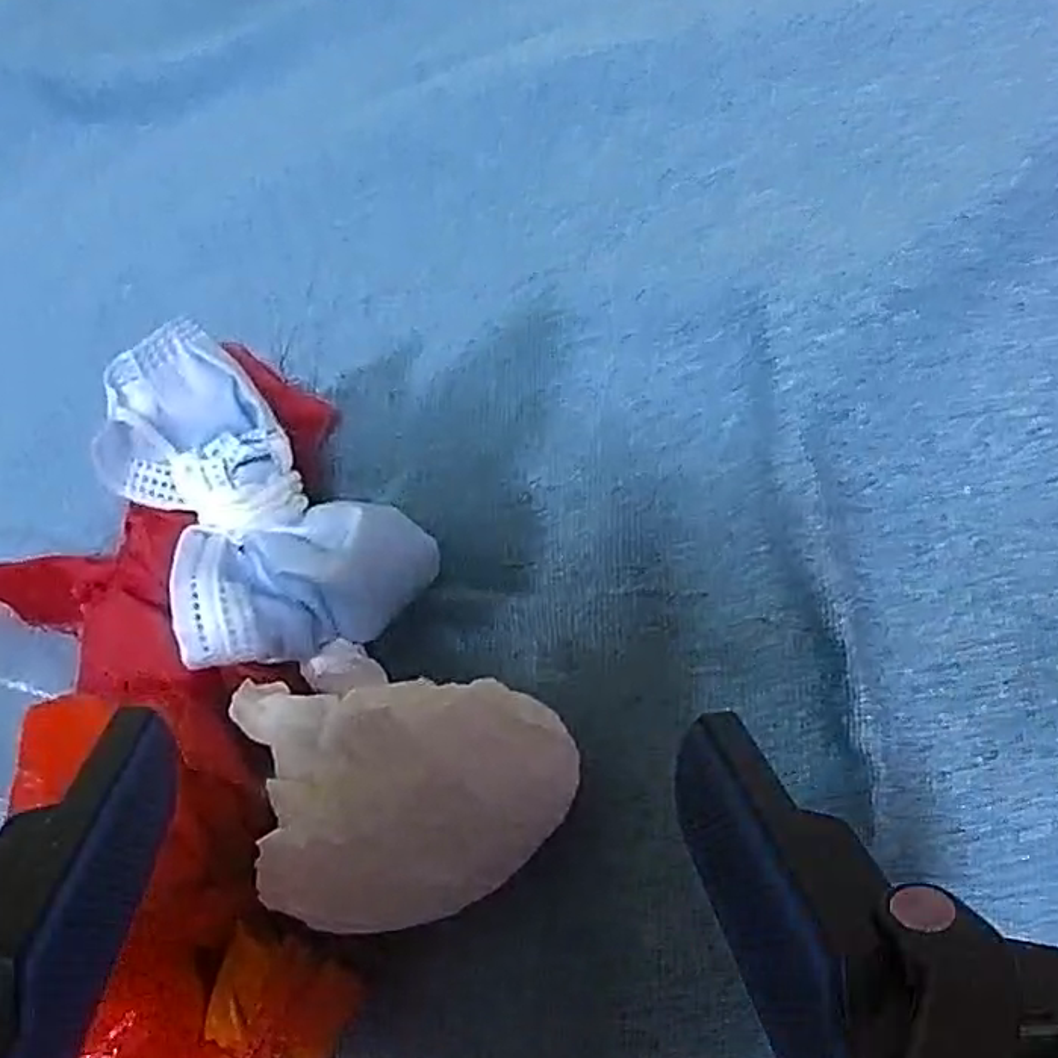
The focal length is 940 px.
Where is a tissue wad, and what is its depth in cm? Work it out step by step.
Location: (412, 795)
Endpoints: (272, 810), (570, 802)
Size in the image = sqrt((570 - 272)**2 + (810 - 802)**2) = 298 px
Real size ~ 4.7 cm
Depth = focal length * real size / size in the image = 940 * 4.7 / 298 = 14.8 cm
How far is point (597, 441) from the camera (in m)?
0.209
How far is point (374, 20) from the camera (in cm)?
39.6
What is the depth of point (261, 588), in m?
0.178
